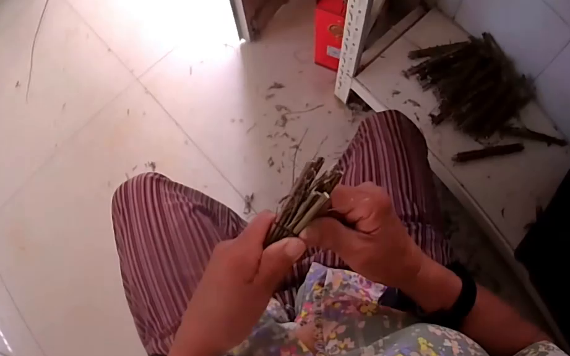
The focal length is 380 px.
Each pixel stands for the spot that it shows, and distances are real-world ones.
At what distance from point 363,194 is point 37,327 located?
115.1cm

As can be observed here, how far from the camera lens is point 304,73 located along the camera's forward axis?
3.892 ft

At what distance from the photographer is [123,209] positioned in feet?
1.834

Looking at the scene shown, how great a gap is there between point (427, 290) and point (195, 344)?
0.197 metres

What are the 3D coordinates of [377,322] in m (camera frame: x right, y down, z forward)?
(0.088, 0.128, 0.323)

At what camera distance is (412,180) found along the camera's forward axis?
1.765 feet

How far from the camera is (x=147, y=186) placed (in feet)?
1.922

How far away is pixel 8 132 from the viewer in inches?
45.58

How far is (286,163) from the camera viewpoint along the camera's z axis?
1.105 m

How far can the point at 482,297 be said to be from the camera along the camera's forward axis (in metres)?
0.321

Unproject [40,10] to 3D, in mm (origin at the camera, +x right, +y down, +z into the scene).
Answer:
(-1054, -772, 1323)

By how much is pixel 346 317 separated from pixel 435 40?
3.135 feet

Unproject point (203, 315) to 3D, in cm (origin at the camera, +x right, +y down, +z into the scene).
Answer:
(-5.6, 10.0, 25.9)

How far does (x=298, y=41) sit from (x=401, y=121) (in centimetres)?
72.5

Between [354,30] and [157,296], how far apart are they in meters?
0.672

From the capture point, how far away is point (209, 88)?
116.6 centimetres

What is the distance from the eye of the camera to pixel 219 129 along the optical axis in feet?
3.702
